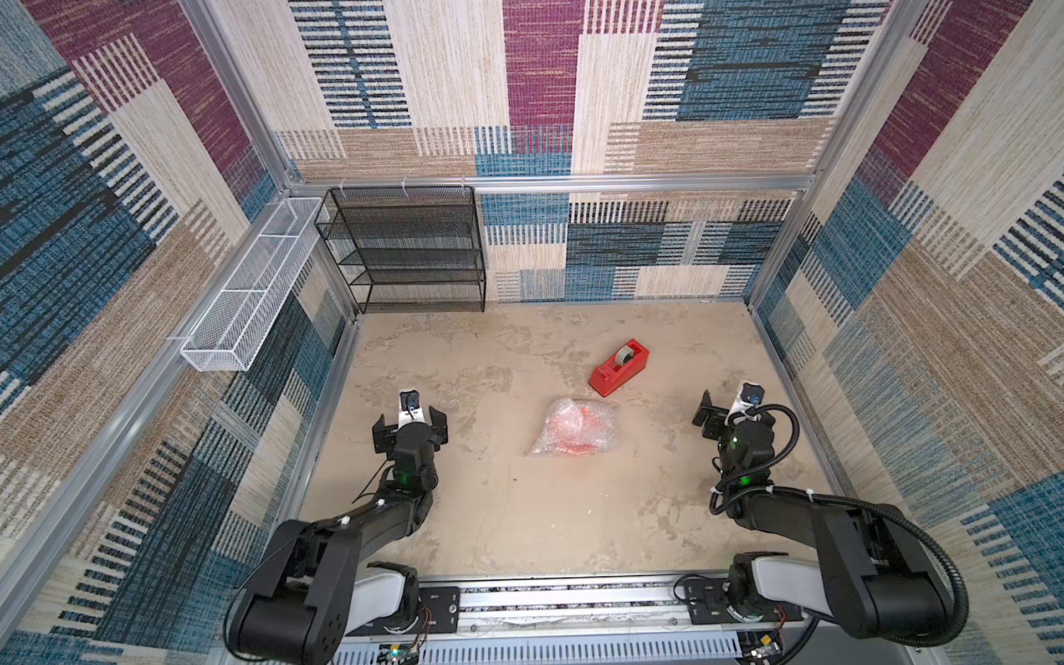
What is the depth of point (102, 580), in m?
0.547
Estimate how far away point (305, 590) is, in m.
0.445
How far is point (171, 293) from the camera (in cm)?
65.7
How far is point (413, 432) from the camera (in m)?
0.702
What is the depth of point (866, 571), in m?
0.436
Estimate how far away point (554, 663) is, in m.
0.709
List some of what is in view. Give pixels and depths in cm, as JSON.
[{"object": "black wire mesh shelf", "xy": [404, 250], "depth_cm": 111.8}, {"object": "white wire mesh basket", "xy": [233, 330], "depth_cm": 72.1}]
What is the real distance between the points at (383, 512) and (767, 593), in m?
0.574
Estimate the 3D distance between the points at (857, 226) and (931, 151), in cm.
18.4
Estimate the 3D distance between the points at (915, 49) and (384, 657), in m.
1.391
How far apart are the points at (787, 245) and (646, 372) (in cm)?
49.6
